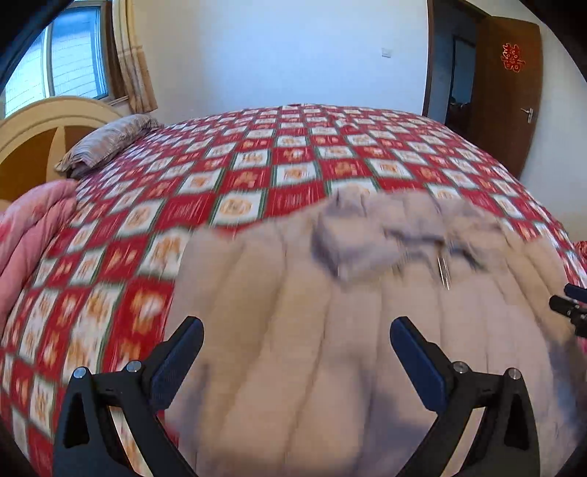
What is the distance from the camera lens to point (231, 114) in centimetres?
82.8

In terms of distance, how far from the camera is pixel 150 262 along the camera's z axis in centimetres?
26.2

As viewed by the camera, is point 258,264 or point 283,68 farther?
point 283,68

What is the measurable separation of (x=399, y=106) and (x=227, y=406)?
7.493 ft

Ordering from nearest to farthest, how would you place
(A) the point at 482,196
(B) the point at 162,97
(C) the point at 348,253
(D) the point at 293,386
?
(D) the point at 293,386 < (C) the point at 348,253 < (A) the point at 482,196 < (B) the point at 162,97

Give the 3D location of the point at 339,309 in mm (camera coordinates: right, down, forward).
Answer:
(38, 49, 183)

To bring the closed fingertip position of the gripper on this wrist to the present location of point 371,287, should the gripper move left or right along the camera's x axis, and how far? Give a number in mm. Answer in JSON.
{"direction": "right", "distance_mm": 71}

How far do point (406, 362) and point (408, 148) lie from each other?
0.520 metres

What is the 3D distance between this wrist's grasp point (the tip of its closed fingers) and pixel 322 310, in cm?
6.0

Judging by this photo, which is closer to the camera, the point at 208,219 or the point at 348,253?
the point at 348,253

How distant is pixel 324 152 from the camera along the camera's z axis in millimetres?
442

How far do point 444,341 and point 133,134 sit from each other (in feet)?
4.558

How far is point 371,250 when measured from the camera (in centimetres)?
21.0

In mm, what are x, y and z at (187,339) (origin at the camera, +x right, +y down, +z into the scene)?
(-49, 40, 89)

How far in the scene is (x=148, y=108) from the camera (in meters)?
1.191

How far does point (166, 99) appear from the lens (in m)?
1.303

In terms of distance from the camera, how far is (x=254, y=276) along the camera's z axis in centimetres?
19.9

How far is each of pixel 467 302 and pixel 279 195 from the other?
0.971 ft

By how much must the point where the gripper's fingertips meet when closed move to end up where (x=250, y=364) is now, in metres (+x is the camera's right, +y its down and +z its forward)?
(-0.032, 0.049, 0.020)

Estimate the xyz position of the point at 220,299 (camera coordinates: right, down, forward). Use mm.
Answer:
(-62, 40, 177)

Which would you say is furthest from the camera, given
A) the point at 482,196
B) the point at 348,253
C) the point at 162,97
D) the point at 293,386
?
the point at 162,97

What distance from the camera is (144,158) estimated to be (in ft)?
1.867

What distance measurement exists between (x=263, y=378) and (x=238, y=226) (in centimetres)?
20.7

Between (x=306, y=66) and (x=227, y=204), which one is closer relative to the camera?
(x=227, y=204)

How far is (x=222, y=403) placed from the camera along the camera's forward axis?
12.7cm

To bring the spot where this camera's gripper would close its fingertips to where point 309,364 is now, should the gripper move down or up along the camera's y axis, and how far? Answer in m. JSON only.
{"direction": "down", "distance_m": 0.047}

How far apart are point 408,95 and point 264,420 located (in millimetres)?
2329
